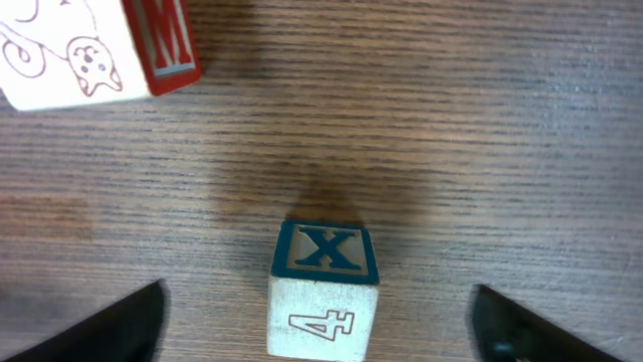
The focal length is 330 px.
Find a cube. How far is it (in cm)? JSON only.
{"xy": [325, 276], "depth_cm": 8.7}
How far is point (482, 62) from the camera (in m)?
0.09
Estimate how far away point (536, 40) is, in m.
0.09
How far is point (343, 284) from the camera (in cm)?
8.5
